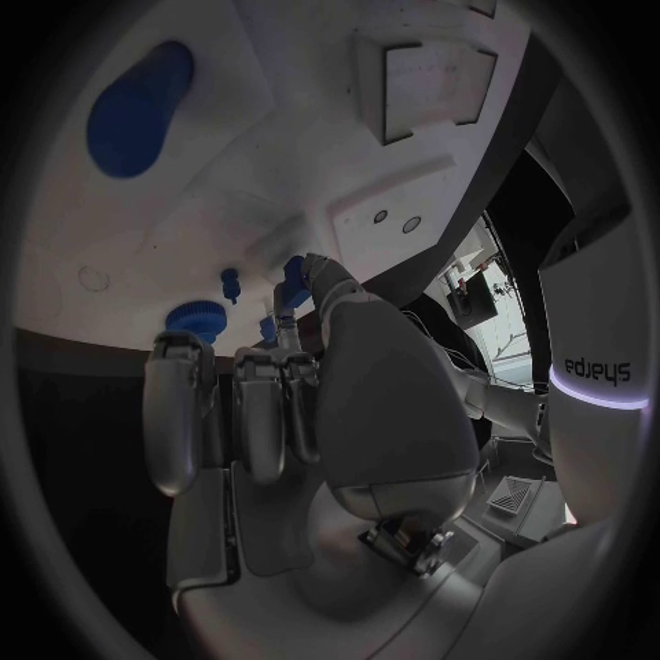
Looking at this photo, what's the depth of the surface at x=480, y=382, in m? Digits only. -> 0.420
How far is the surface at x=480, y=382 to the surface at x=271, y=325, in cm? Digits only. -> 57.3
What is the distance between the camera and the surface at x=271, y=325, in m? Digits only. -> 0.236
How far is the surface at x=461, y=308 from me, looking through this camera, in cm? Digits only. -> 139.9
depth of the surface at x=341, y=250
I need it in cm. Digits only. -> 16.6
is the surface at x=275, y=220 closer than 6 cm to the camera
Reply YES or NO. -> NO
